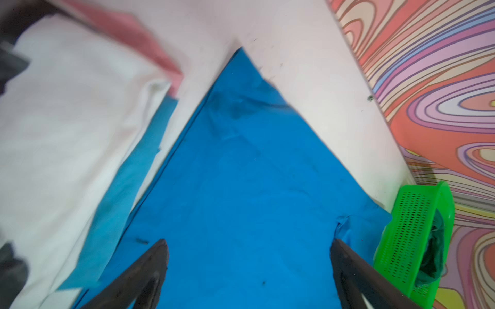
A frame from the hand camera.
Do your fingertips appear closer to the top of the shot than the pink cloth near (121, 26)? No.
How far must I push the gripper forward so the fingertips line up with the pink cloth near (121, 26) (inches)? 5.7 inches.
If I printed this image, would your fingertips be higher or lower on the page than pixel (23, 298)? Higher.
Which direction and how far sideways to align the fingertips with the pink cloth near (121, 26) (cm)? Left: 12.4 centimeters.
